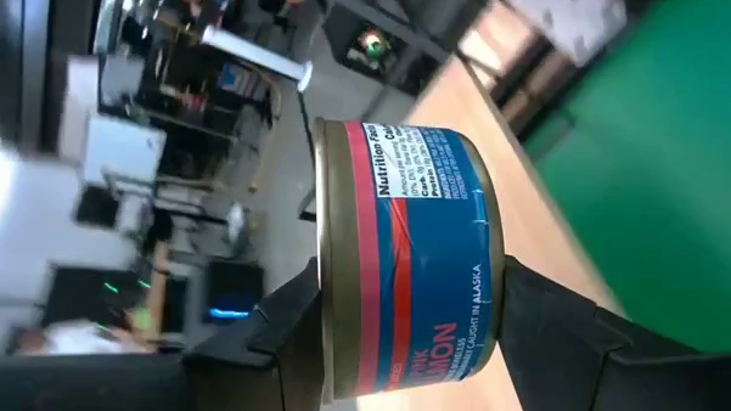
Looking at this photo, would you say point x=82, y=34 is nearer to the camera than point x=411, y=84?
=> nope
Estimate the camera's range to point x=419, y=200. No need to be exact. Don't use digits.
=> nine centimetres
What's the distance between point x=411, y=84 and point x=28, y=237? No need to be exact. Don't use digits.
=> four hundred twenty-one centimetres
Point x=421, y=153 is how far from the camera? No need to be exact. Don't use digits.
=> ten centimetres
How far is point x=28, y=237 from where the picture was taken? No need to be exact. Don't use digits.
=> three hundred ninety-four centimetres
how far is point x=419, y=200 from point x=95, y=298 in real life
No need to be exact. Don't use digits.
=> four hundred twenty-five centimetres
